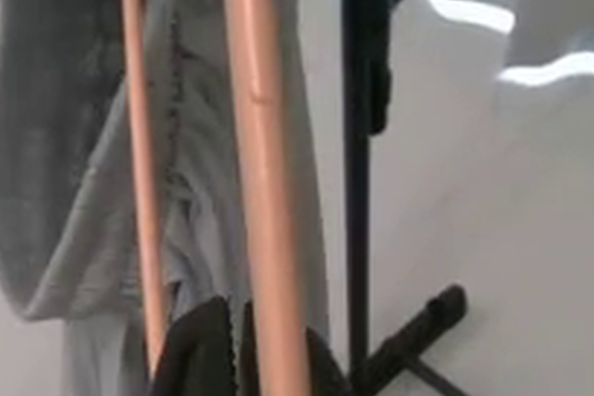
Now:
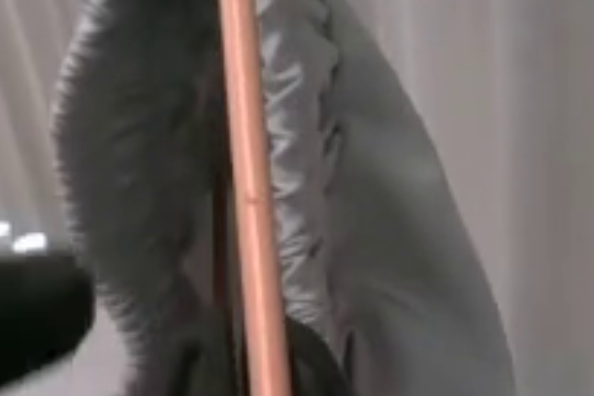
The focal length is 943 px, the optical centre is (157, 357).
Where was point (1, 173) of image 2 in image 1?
out of view
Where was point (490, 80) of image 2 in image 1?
out of view
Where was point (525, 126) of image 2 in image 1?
out of view
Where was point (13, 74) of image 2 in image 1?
out of view
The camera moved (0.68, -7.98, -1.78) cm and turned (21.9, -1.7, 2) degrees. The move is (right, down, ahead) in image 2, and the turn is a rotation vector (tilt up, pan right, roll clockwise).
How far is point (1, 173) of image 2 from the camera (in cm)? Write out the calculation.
Match in image 1: out of view, so can't triangulate
Estimated depth ≈ 261.4 cm
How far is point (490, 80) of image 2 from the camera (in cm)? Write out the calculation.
Match in image 1: out of view, so can't triangulate
Estimated depth ≈ 126.8 cm
